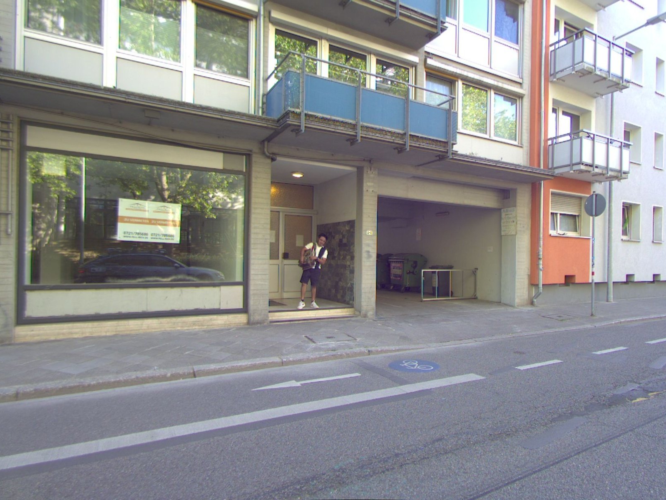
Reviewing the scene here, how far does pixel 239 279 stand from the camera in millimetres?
8293

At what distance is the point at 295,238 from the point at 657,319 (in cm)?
950

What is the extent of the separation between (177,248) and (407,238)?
33.7ft

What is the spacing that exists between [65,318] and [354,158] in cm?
621

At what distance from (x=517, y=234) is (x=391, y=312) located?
4.86 meters

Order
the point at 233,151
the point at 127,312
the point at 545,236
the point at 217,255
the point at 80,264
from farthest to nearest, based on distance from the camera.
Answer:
the point at 80,264 → the point at 545,236 → the point at 217,255 → the point at 233,151 → the point at 127,312

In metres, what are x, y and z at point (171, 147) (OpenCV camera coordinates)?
(-2.93, -1.80, 7.72)

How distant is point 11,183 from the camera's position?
6666 mm

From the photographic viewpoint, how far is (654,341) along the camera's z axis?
23.6 feet

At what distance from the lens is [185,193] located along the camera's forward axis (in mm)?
11678

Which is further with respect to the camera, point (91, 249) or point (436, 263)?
point (91, 249)

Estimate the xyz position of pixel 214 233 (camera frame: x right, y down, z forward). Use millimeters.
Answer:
(-3153, -405, 11179)

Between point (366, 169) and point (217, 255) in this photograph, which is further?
point (217, 255)

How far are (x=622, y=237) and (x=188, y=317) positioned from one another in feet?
48.2

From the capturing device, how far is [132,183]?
1283cm

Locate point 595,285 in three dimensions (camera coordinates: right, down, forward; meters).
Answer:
(9.15, 1.19, 13.71)

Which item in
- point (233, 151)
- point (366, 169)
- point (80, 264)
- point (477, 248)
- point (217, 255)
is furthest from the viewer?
point (80, 264)

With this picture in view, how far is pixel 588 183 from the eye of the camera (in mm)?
13162

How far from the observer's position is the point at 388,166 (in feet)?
31.9

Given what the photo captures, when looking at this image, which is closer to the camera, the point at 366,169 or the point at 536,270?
the point at 366,169

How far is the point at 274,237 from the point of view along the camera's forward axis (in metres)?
11.1

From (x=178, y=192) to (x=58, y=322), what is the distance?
5296mm

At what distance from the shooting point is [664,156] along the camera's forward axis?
15.4 metres
